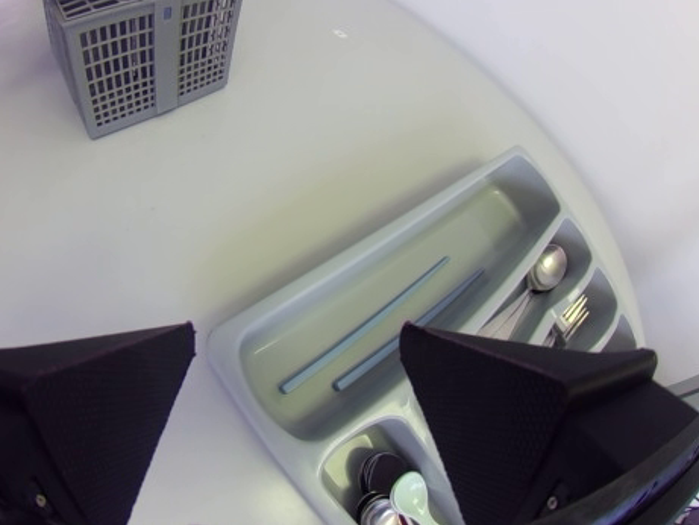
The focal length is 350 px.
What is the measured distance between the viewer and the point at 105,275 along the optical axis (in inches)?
7.25

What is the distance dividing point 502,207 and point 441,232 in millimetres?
111

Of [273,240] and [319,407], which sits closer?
[319,407]

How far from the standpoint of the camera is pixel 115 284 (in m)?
0.185

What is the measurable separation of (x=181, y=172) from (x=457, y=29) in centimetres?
60.1

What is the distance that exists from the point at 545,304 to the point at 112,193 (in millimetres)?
394

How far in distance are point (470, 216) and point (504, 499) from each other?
0.304 meters

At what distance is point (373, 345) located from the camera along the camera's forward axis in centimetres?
23.6

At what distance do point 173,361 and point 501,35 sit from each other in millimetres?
685

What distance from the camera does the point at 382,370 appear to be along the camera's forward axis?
0.722 feet

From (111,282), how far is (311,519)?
0.655 feet

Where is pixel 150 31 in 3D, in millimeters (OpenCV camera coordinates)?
(-132, -161, 169)

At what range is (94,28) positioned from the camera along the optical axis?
0.438 feet

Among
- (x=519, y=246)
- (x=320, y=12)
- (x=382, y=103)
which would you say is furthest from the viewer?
(x=320, y=12)

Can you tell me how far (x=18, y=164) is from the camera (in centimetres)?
17.8

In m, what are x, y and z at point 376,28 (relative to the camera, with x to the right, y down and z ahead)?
(0.057, -0.377, 0.467)

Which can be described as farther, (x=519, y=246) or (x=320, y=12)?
(x=320, y=12)

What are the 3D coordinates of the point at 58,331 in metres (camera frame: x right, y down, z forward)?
(-0.180, 0.048, 0.156)

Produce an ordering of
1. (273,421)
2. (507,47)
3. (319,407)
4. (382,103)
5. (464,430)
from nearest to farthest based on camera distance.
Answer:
(464,430), (273,421), (319,407), (382,103), (507,47)

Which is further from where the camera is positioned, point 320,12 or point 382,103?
point 320,12

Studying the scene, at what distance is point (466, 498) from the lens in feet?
0.228

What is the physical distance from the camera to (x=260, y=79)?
311 millimetres

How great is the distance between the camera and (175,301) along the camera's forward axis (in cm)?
19.8
